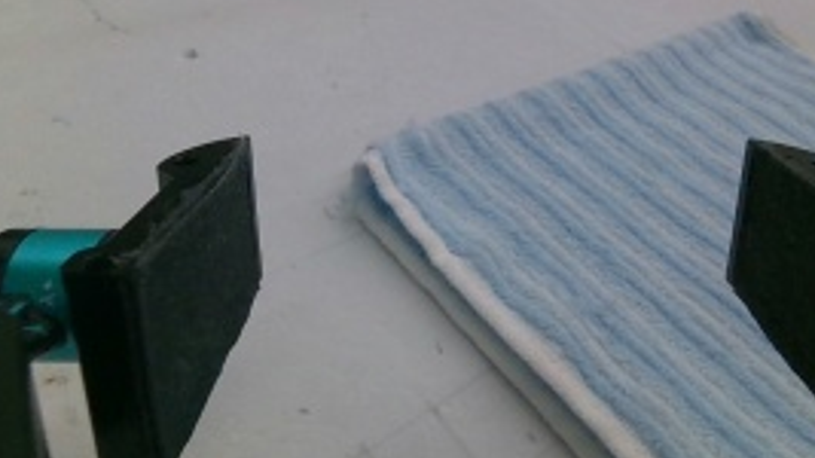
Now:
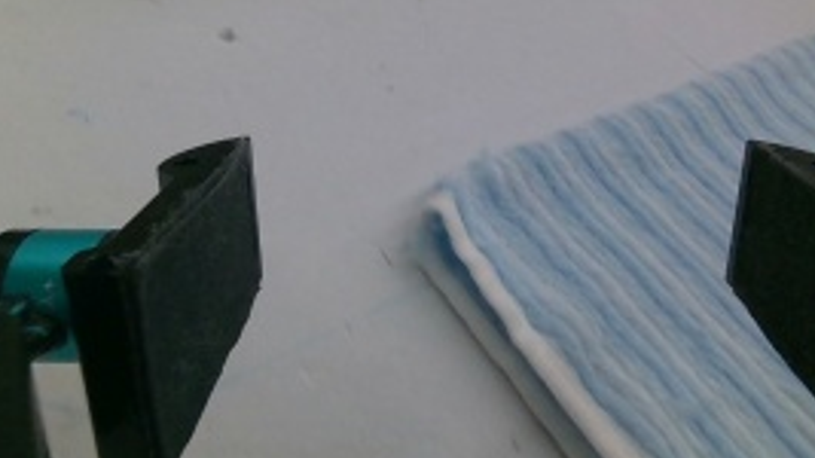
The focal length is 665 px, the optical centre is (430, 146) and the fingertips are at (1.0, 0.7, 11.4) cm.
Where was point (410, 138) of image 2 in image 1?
[348, 118]
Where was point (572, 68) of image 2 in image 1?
[498, 55]
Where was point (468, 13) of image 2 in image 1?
[407, 22]
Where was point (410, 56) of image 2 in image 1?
[352, 57]
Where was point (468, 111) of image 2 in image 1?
[400, 94]
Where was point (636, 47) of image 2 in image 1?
[560, 36]
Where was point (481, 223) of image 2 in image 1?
[408, 177]
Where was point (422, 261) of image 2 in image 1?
[359, 212]
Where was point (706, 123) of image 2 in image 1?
[622, 91]
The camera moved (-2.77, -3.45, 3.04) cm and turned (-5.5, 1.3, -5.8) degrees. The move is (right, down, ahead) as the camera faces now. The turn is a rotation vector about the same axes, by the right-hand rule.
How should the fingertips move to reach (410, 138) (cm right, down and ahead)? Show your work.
Same point in image 1: (348, 118)
Lens distortion: small
Without the rotation = (348, 118) rotated by (5.5, -1.3, 5.8) degrees = (338, 44)
Parallax in y = 44 - 138 = -94 px
Pixels from centre = 44 - 146 = -102 px
Depth = (focal length * move down - pixels from centre * move ahead) / parallax = (665 * (-3.45) - (-102) * 3.04) / (-94) = (-2294.25 - (-310.08)) / (-94) = -1984.17 / (-94) = 21.1 cm
Right of the camera = (x - centre x) * depth / focal length = (410 - 430) * 21.1 / 665 = -0.6 cm
Down from the camera = (y - centre y) * depth / focal length = (138 - 146) * 21.1 / 665 = -0.3 cm
Offset = (right, down, depth) - fingertips = (-0.6, -0.3, 21.1) - (1.0, 0.7, 11.4) = (-1.6, -1.0, 9.7) cm
Between the fingers? no
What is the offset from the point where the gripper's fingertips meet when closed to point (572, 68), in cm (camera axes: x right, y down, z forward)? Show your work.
Same point in image 1: (498, 55)
Lens distortion: small
Without the rotation = (498, 55) rotated by (5.5, -1.3, 5.8) degrees = (496, -4)
Parallax in x = 496 - 572 = -76 px
Pixels from centre = 496 - 430 = 66 px
Depth = (focal length * move right - pixels from centre * move ahead) / parallax = (665 * (-2.77) - 66 * 3.04) / (-76) = (-1842.05 - 200.64) / (-76) = -2042.69 / (-76) = 26.9 cm
Right of the camera = (x - centre x) * depth / focal length = (572 - 430) * 26.9 / 665 = 5.7 cm
Down from the camera = (y - centre y) * depth / focal length = (68 - 146) * 26.9 / 665 = -3.2 cm
Offset = (right, down, depth) - fingertips = (5.7, -3.2, 26.9) - (1.0, 0.7, 11.4) = (4.7, -3.9, 15.5) cm
Between the fingers? no
